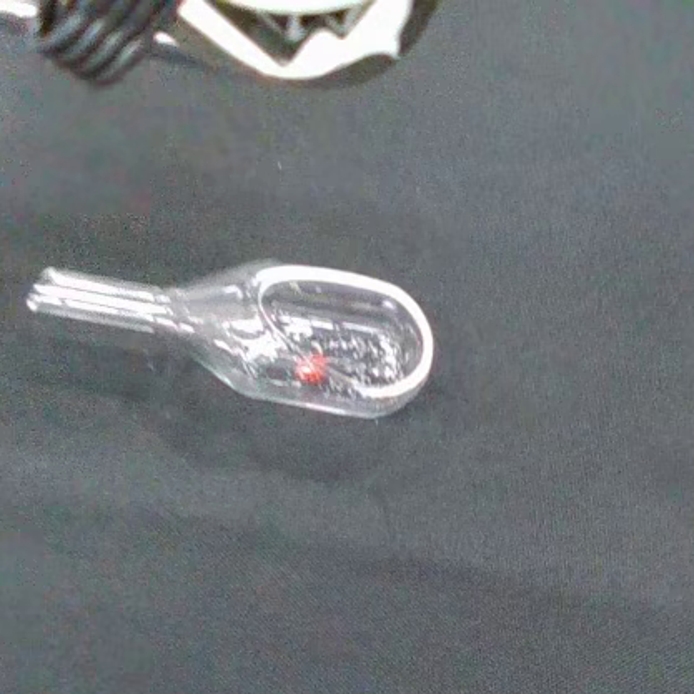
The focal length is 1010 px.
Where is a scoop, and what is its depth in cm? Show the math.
Pixel: (312, 338)
Edges: (33, 283), (433, 361)
Span in the image = √((433 − 33)² + (361 − 283)²) = 408 px
Actual span ≈ 10.8 cm
Depth = focal length × actual span / span in the image = 1010 × 10.8 / 408 = 26.7 cm
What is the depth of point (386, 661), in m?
0.244
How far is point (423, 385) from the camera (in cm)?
28.1
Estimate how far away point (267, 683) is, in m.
0.239
